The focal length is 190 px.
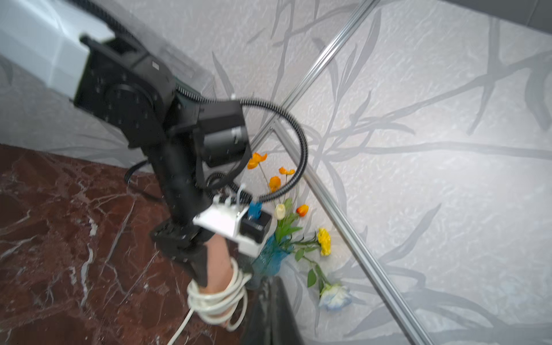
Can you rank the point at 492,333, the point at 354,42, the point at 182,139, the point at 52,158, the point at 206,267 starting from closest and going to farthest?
the point at 182,139, the point at 206,267, the point at 492,333, the point at 52,158, the point at 354,42

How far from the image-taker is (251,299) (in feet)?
2.12

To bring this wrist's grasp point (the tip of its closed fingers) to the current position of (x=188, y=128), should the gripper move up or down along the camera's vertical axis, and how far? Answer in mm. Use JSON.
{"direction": "up", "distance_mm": 95}

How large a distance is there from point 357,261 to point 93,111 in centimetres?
62.3

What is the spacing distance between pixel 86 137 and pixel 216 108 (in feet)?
2.02

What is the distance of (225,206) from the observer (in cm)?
24.1

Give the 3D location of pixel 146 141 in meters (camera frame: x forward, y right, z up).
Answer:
(0.193, -0.123, 0.030)

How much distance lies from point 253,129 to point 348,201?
1.542 feet

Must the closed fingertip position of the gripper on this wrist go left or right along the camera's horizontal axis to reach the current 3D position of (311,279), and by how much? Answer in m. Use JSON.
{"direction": "right", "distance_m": 0.117}

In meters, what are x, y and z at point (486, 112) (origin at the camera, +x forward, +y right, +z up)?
(0.433, 0.485, 0.128)

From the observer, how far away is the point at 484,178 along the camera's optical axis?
419 millimetres

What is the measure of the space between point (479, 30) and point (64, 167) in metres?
1.10

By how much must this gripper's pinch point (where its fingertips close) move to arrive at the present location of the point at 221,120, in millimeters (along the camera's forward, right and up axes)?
(112, -52, 104)

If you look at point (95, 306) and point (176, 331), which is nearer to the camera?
point (95, 306)

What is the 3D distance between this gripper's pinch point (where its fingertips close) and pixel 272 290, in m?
0.02

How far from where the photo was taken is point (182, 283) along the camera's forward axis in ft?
1.76

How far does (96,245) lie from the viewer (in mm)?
461

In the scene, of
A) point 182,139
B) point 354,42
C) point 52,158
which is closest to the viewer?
point 182,139

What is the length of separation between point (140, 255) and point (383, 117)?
0.77 meters

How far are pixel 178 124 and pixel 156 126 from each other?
0.089 ft

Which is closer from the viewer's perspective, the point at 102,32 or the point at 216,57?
the point at 102,32

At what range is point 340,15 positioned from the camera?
0.65 m

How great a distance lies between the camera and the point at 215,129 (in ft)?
0.69

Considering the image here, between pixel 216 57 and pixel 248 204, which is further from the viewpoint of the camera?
pixel 216 57

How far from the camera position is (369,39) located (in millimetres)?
633

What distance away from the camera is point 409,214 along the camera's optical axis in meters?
0.49

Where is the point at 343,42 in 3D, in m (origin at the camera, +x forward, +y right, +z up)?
(0.687, 0.262, 0.433)
